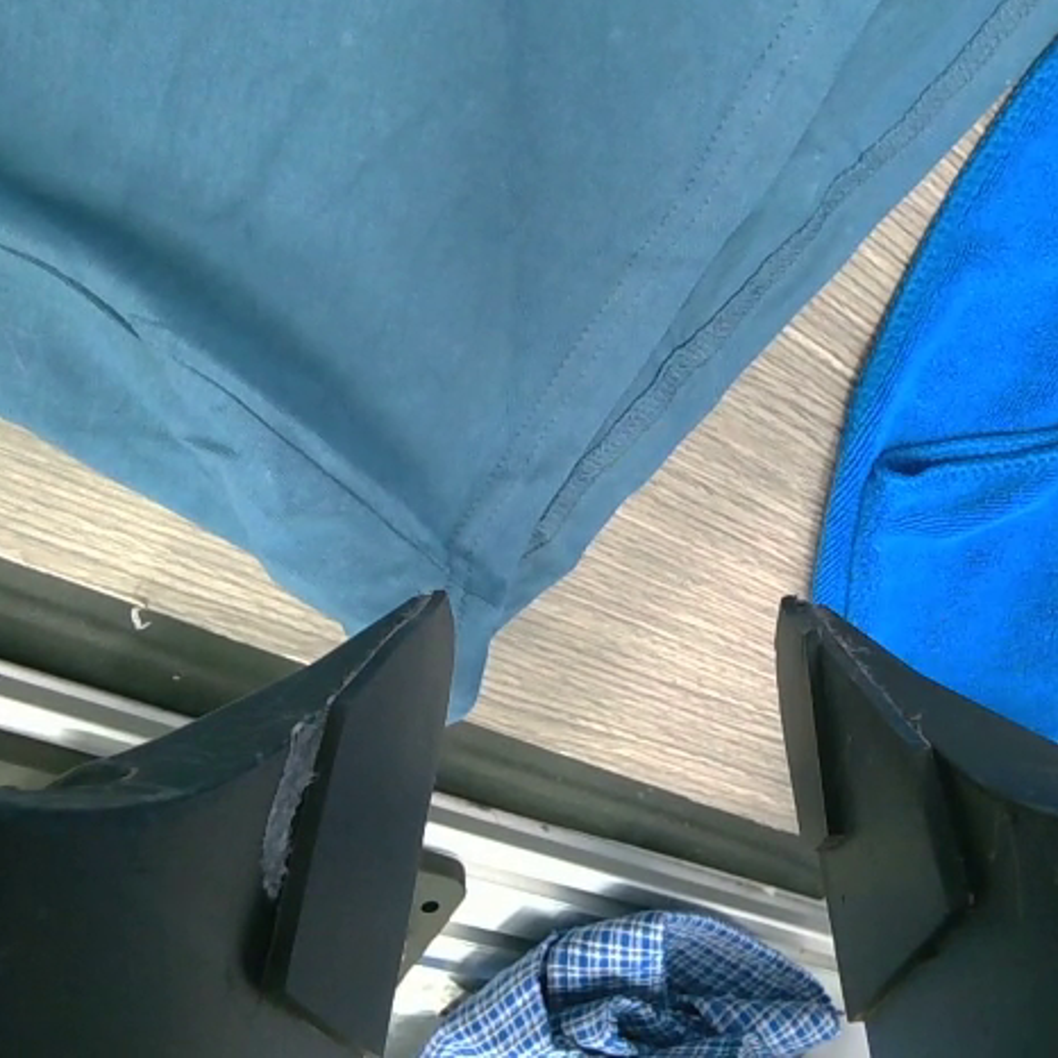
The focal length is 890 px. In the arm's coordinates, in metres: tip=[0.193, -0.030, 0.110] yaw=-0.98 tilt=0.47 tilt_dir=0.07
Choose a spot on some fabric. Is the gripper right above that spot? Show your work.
Fabric: pixel (664, 984)
Where the gripper would land: (534, 420)
Offset right in the picture ≈ 0.036 m
Offset up in the picture ≈ -0.223 m
Picture right, in the arm's axes = (cos(yaw), sin(yaw)) = (cos(-0.98), sin(-0.98)) = (0.557, -0.830)
Picture up, in the arm's axes = (-sin(yaw), cos(yaw)) = (0.830, 0.557)
Move = offset right × picture right + offset up × picture up = 0.036 × (0.557, -0.830) + (-0.223) × (0.830, 0.557) = (-0.165, -0.154) m
Goal = tip + move = (0.193, -0.030) + (-0.165, -0.154) = (0.028, -0.184) m
Length of the move = √((-0.165)² + (-0.154)²) = 0.226 m
Lined up (within 0.02 m)? 0.226 ≥ 0.02, so no
